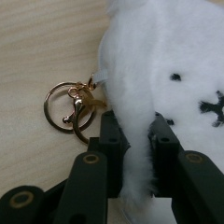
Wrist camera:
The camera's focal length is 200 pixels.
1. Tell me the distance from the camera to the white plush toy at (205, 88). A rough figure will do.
5 inches
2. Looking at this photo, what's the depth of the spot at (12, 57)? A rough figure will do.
5 inches
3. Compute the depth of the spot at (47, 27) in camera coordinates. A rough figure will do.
5 inches
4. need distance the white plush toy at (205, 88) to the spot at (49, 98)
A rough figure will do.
4 inches
